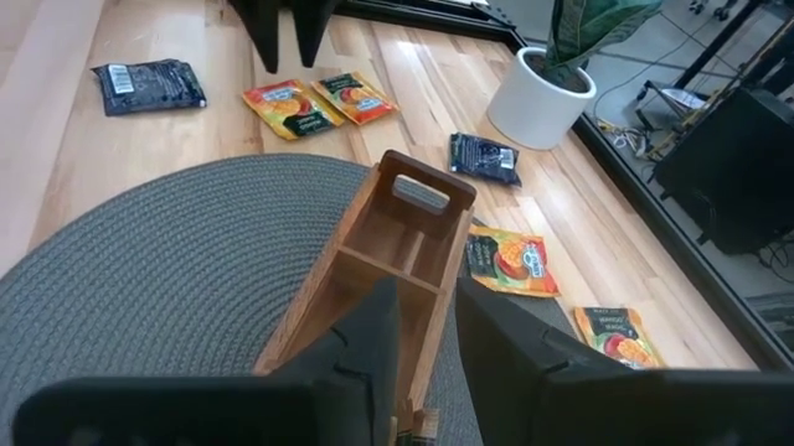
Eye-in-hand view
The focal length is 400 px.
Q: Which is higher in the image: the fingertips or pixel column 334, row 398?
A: the fingertips
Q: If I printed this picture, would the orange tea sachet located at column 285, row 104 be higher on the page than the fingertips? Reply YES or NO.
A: YES
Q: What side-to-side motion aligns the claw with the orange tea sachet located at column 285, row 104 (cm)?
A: left 11.3 cm
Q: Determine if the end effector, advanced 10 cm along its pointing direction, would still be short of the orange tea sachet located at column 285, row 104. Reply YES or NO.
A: YES
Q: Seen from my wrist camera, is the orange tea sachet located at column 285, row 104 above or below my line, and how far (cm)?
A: up 2.9 cm
